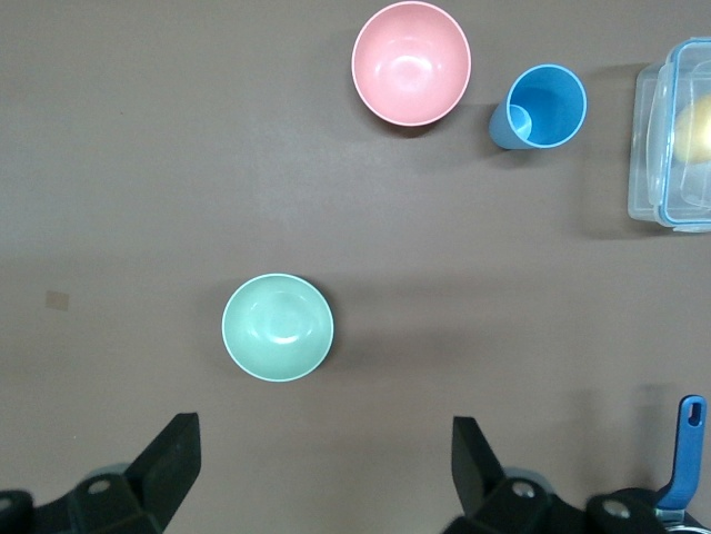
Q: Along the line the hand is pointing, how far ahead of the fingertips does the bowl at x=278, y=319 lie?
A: 15.8 inches
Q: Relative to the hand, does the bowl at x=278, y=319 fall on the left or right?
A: Left
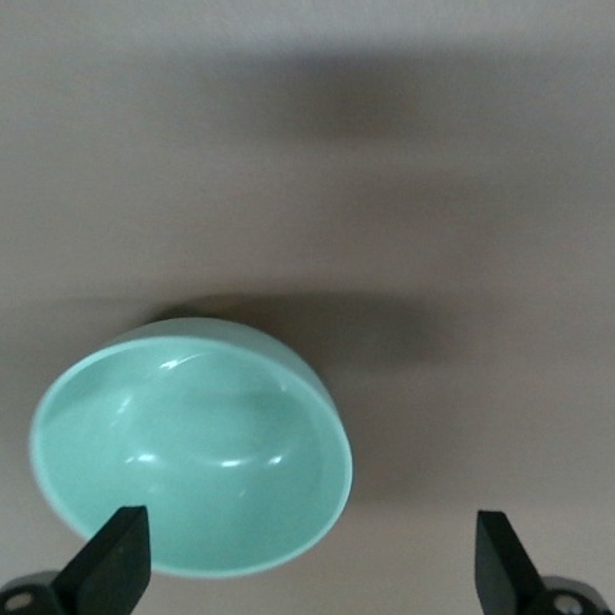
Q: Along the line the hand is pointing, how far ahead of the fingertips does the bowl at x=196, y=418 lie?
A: 4.8 inches
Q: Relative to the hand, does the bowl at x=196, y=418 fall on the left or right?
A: Left
